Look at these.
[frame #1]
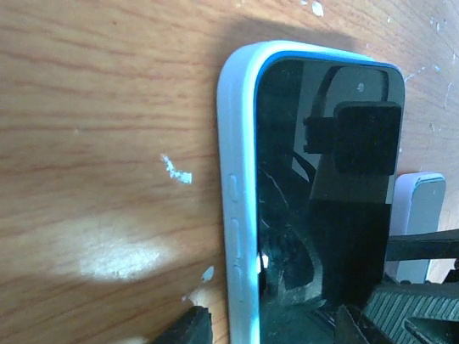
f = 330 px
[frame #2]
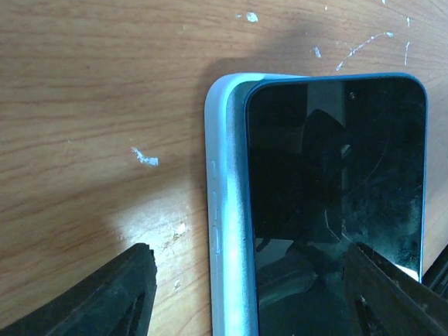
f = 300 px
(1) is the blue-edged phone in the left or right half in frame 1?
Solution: right
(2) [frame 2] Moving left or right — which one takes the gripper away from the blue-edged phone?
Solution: left
